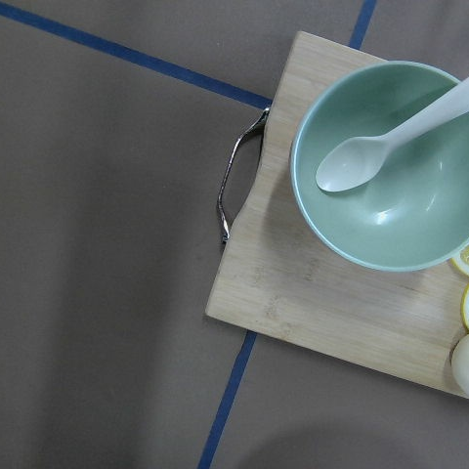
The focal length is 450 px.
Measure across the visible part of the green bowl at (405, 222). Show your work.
True size ≈ 13.5 cm
Edges: (325, 92), (467, 243)
Apparent size = √((467 - 325)² + (243 - 92)²) = 207 px
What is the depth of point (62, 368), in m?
0.370
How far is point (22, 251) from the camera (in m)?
0.365
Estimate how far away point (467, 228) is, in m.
0.300
